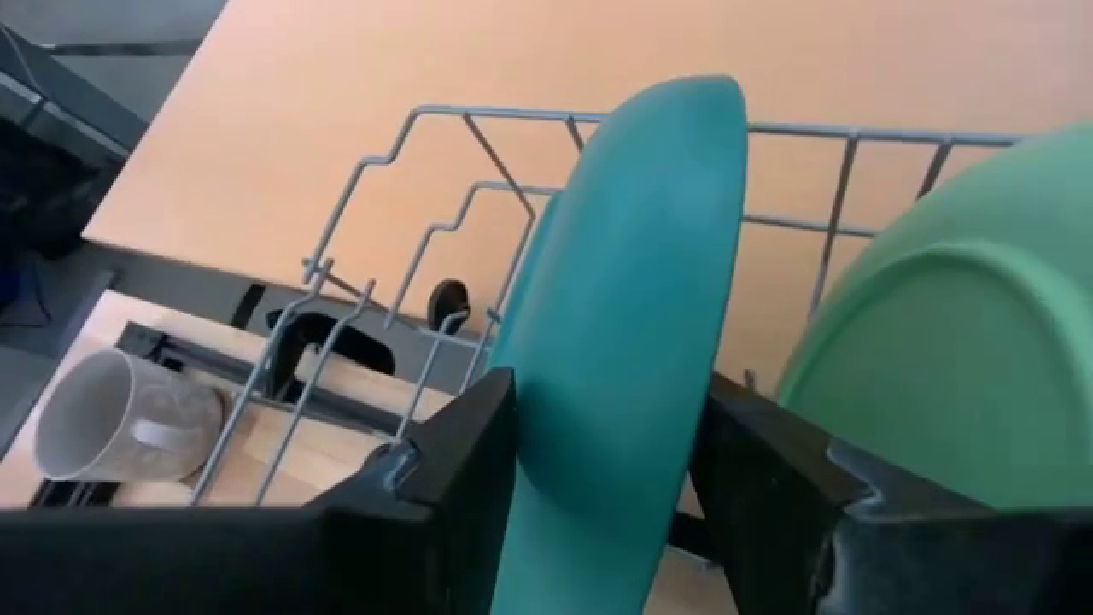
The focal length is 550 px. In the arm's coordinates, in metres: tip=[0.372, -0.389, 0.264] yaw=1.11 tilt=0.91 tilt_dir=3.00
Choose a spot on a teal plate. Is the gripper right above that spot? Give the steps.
Teal plate: pixel (624, 327)
Spot straight below the gripper: (598, 401)
Gap right in the picture ≈ 0.012 m
Gap up in the picture ≈ 0.004 m
Picture right, in the arm's axes = (cos(yaw), sin(yaw)) = (cos(1.11), sin(1.11)) = (0.445, 0.896)
Picture up, in the arm's axes = (-sin(yaw), cos(yaw)) = (-0.896, 0.445)
Move = gap right × picture right + gap up × picture up = 0.012 × (0.445, 0.896) + 0.004 × (-0.896, 0.445) = (0.002, 0.013) m
Goal = tip + move = (0.372, -0.389) + (0.002, 0.013) = (0.374, -0.376) m
Distance to move = √(0.002² + 0.013²) = 0.013 m
Lined up (within 0.02 m)? 0.013 < 0.02, so yes
